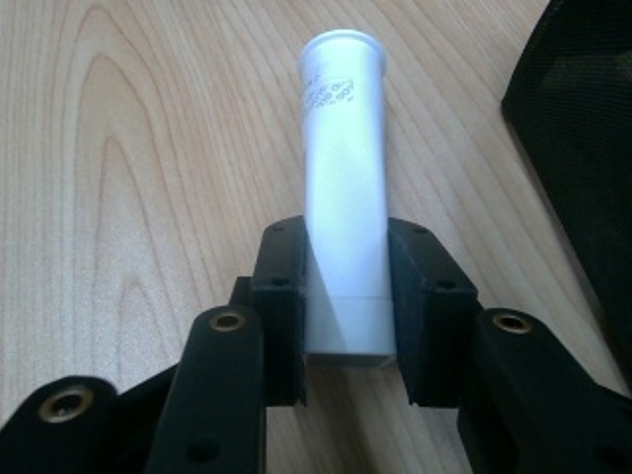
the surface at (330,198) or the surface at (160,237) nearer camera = The surface at (330,198)
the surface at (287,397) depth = 3.0 inches
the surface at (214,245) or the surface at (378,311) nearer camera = The surface at (378,311)
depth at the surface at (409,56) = 6.1 inches
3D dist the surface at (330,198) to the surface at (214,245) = 1.6 inches
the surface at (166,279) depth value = 4.4 inches
